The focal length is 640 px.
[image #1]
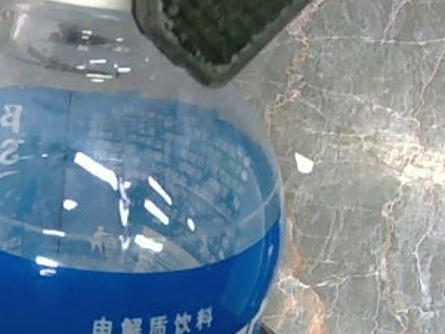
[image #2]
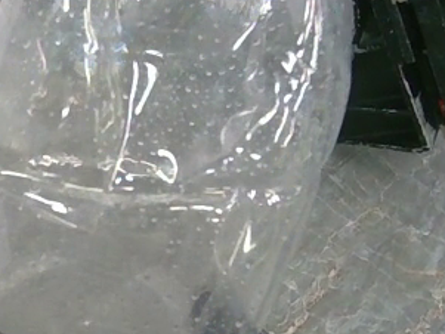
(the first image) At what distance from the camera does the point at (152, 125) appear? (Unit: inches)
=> 3.2 inches
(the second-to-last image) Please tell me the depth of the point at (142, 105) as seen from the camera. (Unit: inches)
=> 3.2 inches
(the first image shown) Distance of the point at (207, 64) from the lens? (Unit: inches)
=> 2.7 inches
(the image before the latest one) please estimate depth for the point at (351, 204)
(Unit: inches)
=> 10.4 inches
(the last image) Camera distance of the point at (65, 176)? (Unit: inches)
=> 3.9 inches
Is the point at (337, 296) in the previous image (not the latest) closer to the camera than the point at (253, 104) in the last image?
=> No
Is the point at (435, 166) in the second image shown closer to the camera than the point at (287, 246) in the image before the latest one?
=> No
